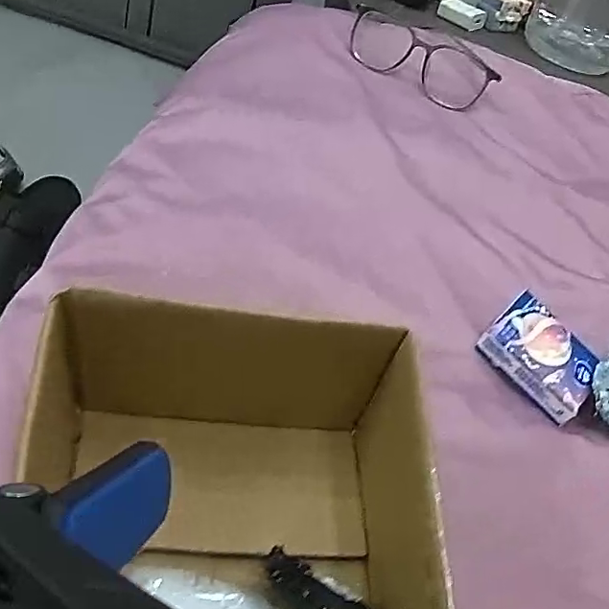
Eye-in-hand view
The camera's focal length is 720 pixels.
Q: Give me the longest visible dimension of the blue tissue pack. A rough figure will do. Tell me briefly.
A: Approximately 73 mm.
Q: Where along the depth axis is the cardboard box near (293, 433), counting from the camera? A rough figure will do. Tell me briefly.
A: Close to 354 mm.
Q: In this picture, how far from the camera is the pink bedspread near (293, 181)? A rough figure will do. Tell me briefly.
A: Approximately 477 mm.
